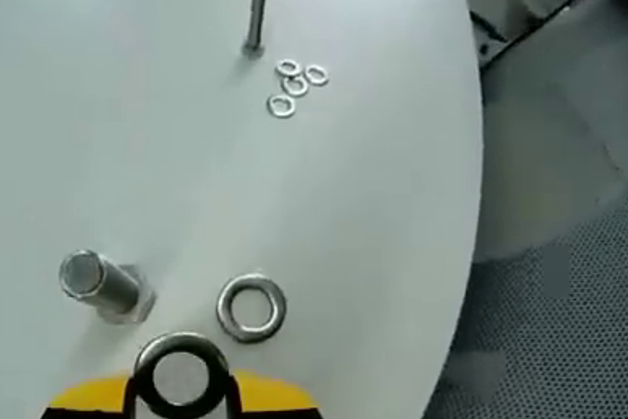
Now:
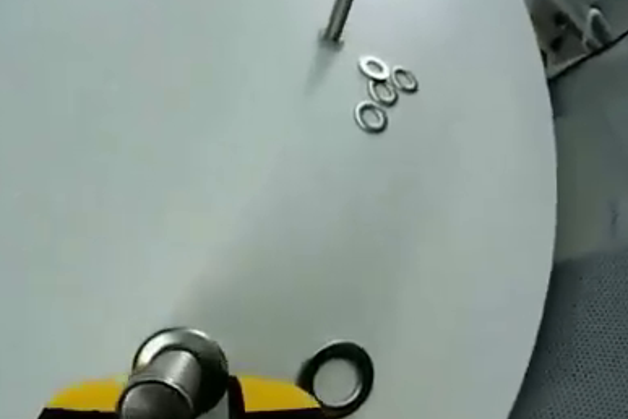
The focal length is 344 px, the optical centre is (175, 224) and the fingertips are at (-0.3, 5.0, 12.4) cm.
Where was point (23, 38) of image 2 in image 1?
[13, 57]
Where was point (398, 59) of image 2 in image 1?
[312, 59]
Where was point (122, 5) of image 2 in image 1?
[94, 29]
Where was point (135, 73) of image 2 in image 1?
[101, 85]
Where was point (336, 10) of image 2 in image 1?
[253, 24]
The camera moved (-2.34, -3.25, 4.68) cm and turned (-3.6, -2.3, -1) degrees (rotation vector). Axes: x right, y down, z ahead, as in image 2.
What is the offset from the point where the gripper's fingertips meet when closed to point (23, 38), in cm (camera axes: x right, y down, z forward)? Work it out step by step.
Match in image 1: (13, 57)
Lens distortion: too large to triangulate
Depth by eye ≈ 19.5 cm
Right of the camera ≈ -10.5 cm
Down from the camera ≈ -12.9 cm
From the fingertips = (right, down, depth) - fingertips = (-10.5, -12.9, 19.5) - (-0.3, 5.0, 12.4) = (-10.2, -17.9, 7.1) cm
If I closed now, would that point be between the fingertips? no
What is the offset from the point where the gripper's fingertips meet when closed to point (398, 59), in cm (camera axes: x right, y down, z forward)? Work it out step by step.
Match in image 1: (312, 59)
Lens distortion: too large to triangulate
Depth by eye ≈ 16.2 cm
Right of the camera ≈ 13.8 cm
Down from the camera ≈ -10.3 cm
From the fingertips = (right, down, depth) - fingertips = (13.8, -10.3, 16.2) - (-0.3, 5.0, 12.4) = (14.1, -15.3, 3.8) cm
If I closed now, would that point be between the fingertips? no
